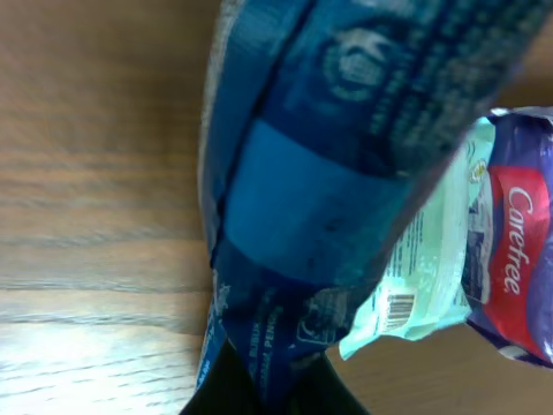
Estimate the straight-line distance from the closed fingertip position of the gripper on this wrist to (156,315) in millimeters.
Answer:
92

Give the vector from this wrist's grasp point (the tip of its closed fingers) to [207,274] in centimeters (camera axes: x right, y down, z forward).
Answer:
(-2.9, -0.2, 8.3)

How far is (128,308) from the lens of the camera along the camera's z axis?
0.542ft

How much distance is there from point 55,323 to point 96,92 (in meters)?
0.100

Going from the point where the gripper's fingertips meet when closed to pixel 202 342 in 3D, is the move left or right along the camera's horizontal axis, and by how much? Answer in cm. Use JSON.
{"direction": "left", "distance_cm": 3.2}

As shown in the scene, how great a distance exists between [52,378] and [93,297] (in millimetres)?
38

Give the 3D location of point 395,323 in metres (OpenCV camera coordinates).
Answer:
(0.060, 0.058, 0.191)

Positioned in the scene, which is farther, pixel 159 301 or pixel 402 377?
pixel 402 377

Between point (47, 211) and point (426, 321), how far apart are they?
0.614 ft

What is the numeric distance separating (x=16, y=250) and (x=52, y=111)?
2.32 inches

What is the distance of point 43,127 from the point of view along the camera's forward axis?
14.8 centimetres

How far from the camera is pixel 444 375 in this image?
237 mm

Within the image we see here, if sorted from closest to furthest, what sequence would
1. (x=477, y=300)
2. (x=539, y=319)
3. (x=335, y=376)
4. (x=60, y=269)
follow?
(x=335, y=376), (x=60, y=269), (x=539, y=319), (x=477, y=300)

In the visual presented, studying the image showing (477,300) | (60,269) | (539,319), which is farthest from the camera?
(477,300)

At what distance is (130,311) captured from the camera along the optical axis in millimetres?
166

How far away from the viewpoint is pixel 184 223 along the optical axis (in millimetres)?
171

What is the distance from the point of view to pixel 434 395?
23.5 centimetres

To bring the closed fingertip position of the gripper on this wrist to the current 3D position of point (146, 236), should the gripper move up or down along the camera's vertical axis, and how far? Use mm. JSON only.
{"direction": "up", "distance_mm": 21}

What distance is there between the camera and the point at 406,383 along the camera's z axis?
22.6 centimetres

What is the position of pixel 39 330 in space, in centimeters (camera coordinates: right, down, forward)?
(-10.0, 5.2, 15.3)

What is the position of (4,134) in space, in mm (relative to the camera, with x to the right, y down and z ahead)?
(-109, -29, 143)

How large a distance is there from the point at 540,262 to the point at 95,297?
20.8 centimetres

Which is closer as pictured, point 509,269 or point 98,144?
point 98,144

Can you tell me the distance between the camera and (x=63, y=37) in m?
0.149

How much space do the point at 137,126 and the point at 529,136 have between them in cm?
18.5

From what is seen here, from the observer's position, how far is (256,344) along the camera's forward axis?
0.067 m

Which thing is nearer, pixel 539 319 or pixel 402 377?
pixel 539 319
